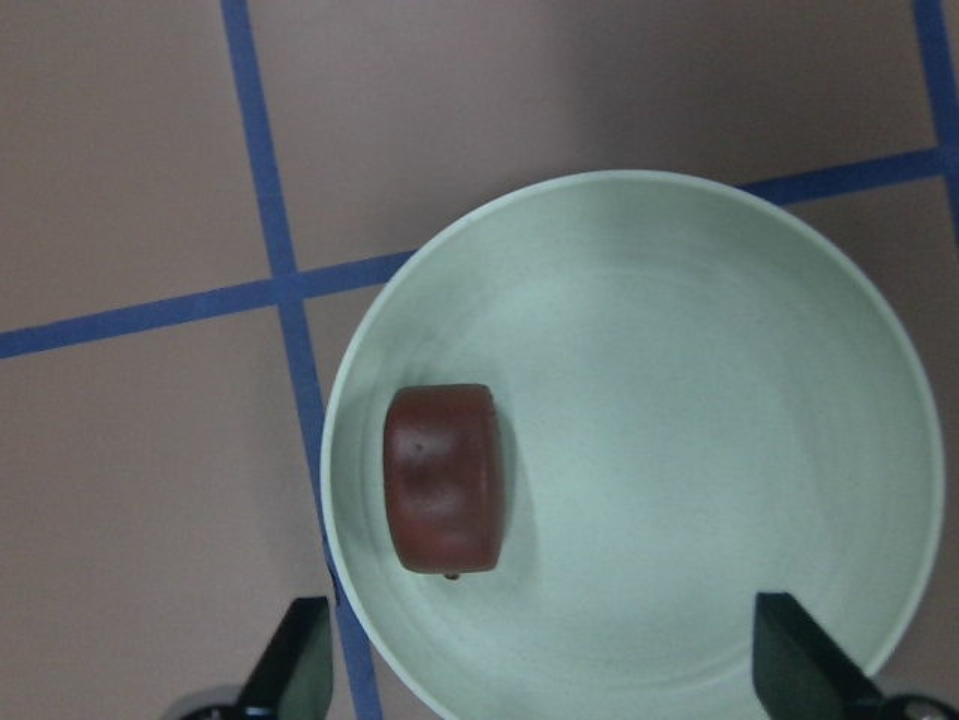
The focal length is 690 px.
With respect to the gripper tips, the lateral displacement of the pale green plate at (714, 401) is 7 centimeters right.
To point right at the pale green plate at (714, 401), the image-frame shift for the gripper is up.
